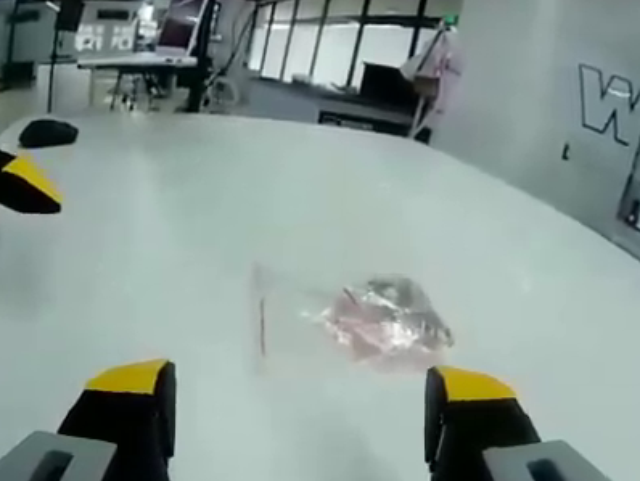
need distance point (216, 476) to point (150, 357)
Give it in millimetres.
That's roughly 75 millimetres.

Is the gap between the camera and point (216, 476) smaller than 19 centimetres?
yes

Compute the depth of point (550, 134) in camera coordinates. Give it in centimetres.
About 200.8 centimetres.

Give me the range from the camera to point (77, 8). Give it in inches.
Estimated at 87.4 inches.

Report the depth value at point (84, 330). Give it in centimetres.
It's 15.5 centimetres away.

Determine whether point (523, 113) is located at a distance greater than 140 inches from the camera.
no

